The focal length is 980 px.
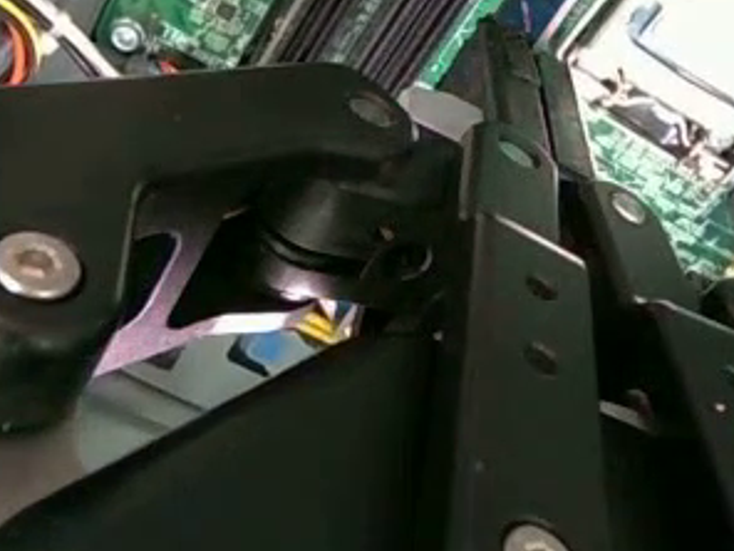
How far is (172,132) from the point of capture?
95 millimetres

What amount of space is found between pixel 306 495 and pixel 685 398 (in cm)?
3.7

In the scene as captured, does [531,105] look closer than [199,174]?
No

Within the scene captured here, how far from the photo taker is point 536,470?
0.073 m

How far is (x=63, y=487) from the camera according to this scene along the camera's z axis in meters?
0.070

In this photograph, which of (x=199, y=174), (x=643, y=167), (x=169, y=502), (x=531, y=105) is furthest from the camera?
(x=643, y=167)

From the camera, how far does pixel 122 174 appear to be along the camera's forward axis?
0.088m

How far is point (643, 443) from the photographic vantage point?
92 mm

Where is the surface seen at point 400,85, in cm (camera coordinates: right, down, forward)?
(0.8, -4.4, 22.2)

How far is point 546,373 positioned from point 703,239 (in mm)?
174

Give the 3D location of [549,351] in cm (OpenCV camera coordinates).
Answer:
(1.6, 0.7, 8.7)

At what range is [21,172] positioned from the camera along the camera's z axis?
0.272ft

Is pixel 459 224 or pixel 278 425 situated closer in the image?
pixel 278 425

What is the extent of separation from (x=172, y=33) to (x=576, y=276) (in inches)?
5.98

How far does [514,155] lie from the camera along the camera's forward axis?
120mm

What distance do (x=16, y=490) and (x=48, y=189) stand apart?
0.95 inches

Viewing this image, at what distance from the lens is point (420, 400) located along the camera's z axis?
0.085 meters

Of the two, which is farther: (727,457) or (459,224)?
(459,224)

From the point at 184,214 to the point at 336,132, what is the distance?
0.020m

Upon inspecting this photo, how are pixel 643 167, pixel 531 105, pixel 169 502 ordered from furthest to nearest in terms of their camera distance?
pixel 643 167 > pixel 531 105 > pixel 169 502

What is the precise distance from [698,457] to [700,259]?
0.568ft

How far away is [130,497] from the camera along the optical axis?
2.67 inches

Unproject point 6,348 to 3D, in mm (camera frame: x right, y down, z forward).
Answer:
(-25, 5, 71)
